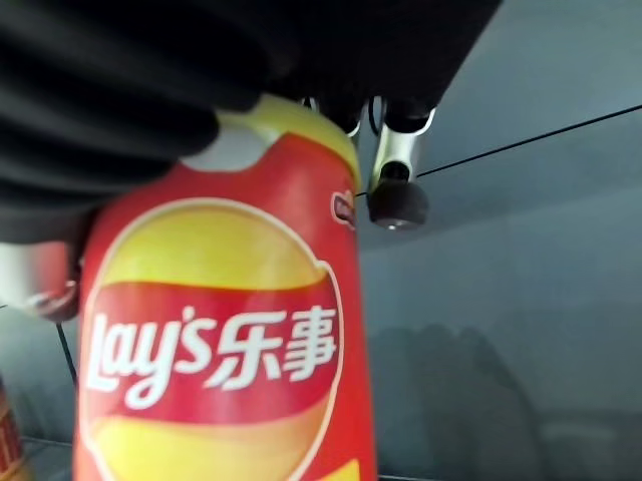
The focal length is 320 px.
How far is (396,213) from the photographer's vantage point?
0.116 m

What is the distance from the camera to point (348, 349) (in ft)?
0.225

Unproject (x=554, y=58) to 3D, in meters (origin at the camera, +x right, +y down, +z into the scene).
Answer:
(0.144, -0.114, 0.182)

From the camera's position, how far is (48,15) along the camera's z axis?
0.035 m

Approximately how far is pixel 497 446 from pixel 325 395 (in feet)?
0.839

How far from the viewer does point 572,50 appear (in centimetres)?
17.8

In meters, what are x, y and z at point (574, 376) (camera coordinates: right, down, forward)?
(0.179, 0.081, 0.211)

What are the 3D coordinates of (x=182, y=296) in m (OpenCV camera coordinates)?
(-0.022, 0.007, 0.056)

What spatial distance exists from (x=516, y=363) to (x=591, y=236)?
96mm

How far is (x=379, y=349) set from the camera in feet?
0.869

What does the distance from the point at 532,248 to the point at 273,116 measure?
0.210m

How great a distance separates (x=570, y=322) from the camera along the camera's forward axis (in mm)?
206

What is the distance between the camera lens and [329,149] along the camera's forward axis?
0.071 meters

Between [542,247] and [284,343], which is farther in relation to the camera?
[542,247]

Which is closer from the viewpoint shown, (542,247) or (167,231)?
(167,231)

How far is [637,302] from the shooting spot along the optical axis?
189 millimetres

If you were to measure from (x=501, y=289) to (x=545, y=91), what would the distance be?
124mm

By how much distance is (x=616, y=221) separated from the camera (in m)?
0.185

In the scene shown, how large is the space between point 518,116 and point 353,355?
20.3 centimetres

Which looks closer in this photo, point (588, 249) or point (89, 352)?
point (89, 352)

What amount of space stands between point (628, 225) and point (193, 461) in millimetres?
250
